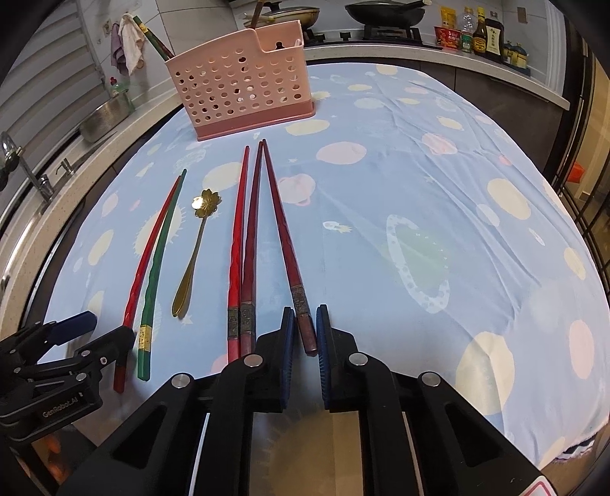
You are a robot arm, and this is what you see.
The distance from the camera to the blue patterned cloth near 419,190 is 169 millimetres.
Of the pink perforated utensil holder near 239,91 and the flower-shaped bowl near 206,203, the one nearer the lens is the flower-shaped bowl.
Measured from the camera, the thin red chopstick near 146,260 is 176 millimetres away.
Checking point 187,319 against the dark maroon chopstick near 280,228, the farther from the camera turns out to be the dark maroon chopstick near 280,228.
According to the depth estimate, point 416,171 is 183 millimetres from the camera.
